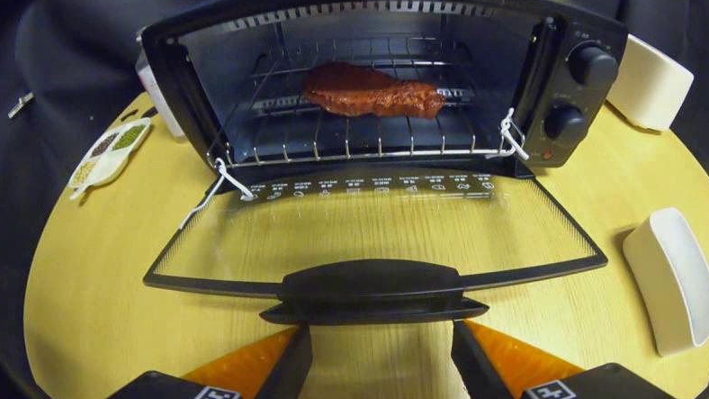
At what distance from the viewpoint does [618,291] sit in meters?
0.158

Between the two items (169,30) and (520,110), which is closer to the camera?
(169,30)

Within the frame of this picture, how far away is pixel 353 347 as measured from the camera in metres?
0.170

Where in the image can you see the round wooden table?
(107,305)

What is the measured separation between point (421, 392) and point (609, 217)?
25.0 cm

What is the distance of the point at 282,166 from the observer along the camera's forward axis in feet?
0.852

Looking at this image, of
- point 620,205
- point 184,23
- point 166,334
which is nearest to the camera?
point 184,23

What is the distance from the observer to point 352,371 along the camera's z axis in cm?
15.8

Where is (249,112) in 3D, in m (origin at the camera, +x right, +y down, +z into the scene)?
(-0.108, -0.102, 0.276)

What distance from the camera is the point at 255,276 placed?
0.209 metres

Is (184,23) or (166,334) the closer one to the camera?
(184,23)

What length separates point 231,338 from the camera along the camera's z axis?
0.584 ft

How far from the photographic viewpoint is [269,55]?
0.308m

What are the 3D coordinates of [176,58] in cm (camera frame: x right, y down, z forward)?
(-12.4, -11.1, 15.2)

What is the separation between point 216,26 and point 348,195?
18.6 centimetres

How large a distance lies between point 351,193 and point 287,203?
57mm

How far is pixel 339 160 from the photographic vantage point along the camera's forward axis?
259 mm

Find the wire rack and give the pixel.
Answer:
(333,139)

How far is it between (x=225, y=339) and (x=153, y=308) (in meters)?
0.083
